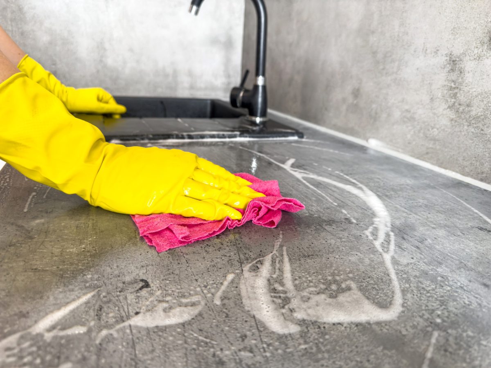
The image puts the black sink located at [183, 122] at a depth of 117.2 cm.
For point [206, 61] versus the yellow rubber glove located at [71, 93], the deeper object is point [206, 61].
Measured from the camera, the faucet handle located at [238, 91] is 122.9 cm away.
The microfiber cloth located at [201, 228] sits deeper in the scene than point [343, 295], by 9.2 cm.
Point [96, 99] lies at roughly 117.0 cm from the camera.
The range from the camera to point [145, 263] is 63.1 cm.
